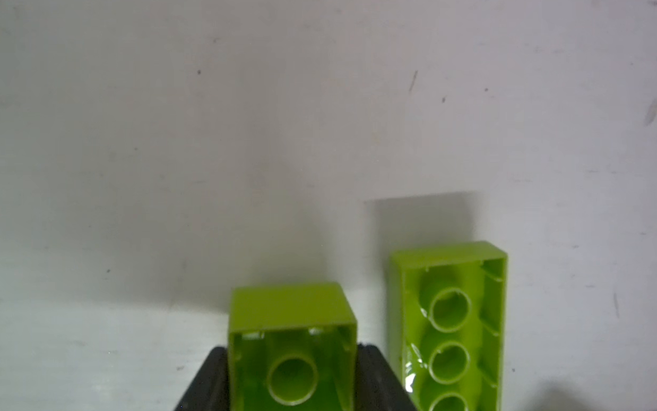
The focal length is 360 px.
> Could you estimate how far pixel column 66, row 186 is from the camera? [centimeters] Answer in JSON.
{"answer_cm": 9.3}
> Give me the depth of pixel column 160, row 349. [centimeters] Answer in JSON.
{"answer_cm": 11.2}
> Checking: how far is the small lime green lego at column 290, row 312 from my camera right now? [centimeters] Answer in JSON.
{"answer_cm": 10.0}
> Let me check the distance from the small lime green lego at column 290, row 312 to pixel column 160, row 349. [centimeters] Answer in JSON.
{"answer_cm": 4.6}
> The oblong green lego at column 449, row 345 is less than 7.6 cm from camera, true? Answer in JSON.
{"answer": false}
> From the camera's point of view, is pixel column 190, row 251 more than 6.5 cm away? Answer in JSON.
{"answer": true}
